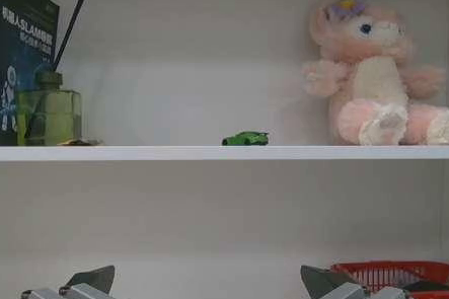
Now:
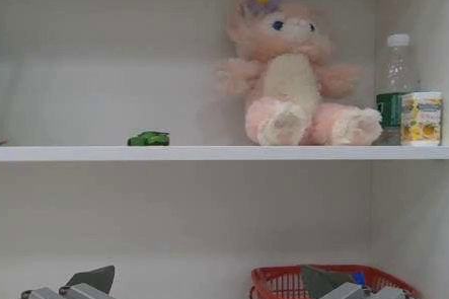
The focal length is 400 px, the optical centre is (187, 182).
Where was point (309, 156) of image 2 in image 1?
[416, 155]
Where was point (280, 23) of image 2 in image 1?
[368, 27]
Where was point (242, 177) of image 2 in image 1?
[319, 176]
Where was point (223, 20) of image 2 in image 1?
[303, 23]
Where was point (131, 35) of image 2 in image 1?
[214, 38]
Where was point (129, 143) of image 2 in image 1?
[224, 143]
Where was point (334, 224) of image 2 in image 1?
[407, 221]
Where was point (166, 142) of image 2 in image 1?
[265, 142]
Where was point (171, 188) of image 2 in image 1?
[251, 186]
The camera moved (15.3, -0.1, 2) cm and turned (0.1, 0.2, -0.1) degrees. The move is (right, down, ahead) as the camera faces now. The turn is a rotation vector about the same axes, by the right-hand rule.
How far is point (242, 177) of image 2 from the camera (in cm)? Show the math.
Same point in image 1: (319, 176)
Lens distortion: small
With the camera's turn undone = (319, 176) rotated by (-0.1, -0.2, 0.1) degrees = (317, 177)
Parallax in x = 317 - 242 = 75 px
Pixels from centre = 317 - 187 = 130 px
Depth = (focal length · move right - pixels from centre · move ahead) / parallax = (400 · 15.3 - 130 · 2) / 75 = (6120 - 260) / 75 = 5860 / 75 = 78.1 cm
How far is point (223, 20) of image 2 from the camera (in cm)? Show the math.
Same point in image 1: (303, 23)
Lens distortion: small
With the camera's turn undone = (303, 23) rotated by (-0.1, -0.2, 0.1) degrees = (302, 24)
Parallax in x = 302 - 223 = 79 px
Pixels from centre = 302 - 187 = 115 px
Depth = (focal length · move right - pixels from centre · move ahead) / parallax = (400 · 15.3 - 115 · 2) / 79 = (6120 - 230) / 79 = 5890 / 79 = 74.6 cm
